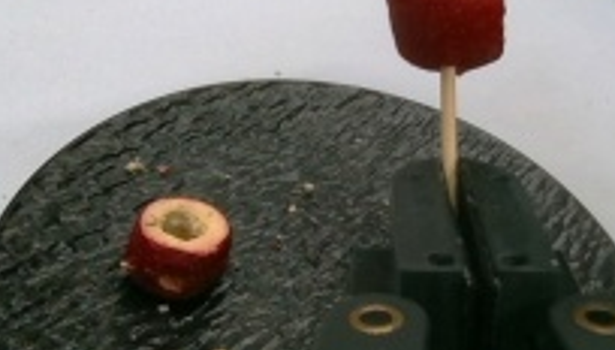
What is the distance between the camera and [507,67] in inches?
14.71

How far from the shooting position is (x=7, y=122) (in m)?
0.27

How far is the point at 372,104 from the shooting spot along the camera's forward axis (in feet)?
0.92

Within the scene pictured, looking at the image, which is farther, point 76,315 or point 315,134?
point 315,134

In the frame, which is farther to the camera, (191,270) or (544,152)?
(544,152)

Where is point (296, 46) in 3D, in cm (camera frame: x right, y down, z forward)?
(-0.5, -6.7, 34.8)

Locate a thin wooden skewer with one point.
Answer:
(444, 134)

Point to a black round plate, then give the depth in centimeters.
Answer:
(76, 315), 18.8 centimeters

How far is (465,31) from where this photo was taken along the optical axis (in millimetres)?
85

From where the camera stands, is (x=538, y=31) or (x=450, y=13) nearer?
(x=450, y=13)

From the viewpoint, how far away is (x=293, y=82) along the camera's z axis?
0.28 metres

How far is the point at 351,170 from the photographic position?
0.26 metres

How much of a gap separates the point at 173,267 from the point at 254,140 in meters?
0.08

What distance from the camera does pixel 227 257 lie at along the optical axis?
0.20 meters

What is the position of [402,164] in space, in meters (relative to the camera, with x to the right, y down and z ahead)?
(0.039, -0.004, 0.266)

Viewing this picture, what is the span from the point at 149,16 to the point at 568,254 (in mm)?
235

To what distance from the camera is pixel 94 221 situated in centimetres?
21.3

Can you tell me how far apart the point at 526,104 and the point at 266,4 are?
15.6 centimetres

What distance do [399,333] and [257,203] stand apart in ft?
0.57
